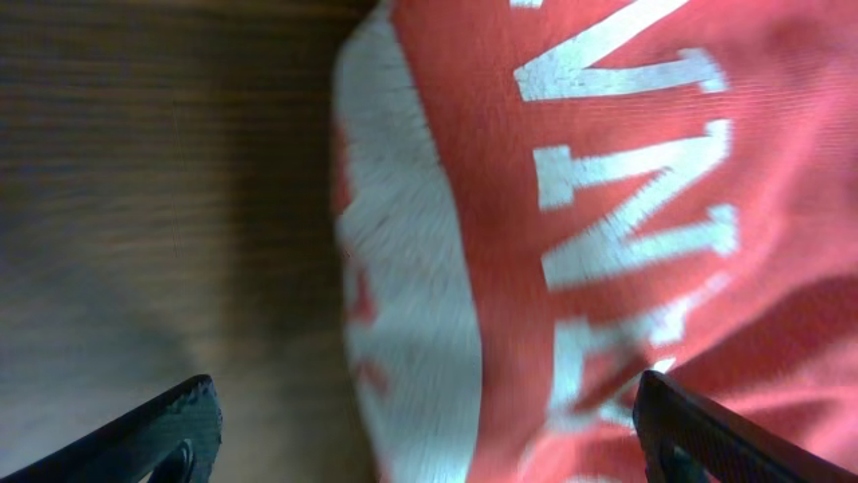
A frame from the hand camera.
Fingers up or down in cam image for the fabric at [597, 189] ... Up
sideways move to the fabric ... Right 1.1 inches
